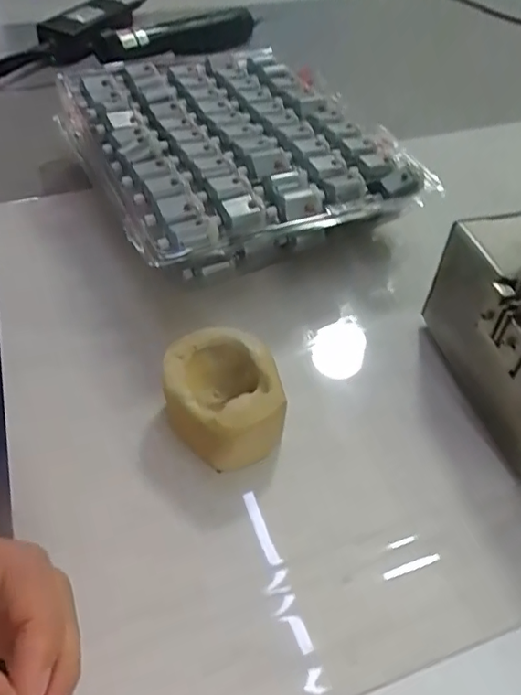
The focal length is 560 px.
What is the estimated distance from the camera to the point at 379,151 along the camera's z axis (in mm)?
402

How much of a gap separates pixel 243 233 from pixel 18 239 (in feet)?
0.727

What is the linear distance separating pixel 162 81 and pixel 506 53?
0.806m

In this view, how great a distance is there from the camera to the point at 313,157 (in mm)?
376

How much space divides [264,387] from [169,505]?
0.250 ft

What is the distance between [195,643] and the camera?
23.4 cm

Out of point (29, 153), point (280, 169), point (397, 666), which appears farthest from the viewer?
point (29, 153)

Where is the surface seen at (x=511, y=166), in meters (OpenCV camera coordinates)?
(0.264, -0.190, 0.584)

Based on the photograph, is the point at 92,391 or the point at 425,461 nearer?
the point at 425,461

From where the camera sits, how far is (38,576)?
0.187m

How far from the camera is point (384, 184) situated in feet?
1.234

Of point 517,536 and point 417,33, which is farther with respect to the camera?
point 417,33

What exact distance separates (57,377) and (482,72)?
1.026 meters

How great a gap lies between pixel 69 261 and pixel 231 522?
258 millimetres

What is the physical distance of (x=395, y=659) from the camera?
0.232m

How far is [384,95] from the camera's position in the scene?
107.6cm

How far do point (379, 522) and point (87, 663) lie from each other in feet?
0.470

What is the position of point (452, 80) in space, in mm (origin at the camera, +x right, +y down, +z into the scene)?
(362, -503, 1045)

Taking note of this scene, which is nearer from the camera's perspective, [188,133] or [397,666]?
[397,666]

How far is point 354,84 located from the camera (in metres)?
1.050

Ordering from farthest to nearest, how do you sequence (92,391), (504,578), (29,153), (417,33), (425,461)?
(417,33)
(29,153)
(92,391)
(425,461)
(504,578)

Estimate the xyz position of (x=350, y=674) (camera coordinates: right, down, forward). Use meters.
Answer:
(0.037, 0.134, 0.227)

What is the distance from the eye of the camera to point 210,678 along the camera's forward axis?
226 mm
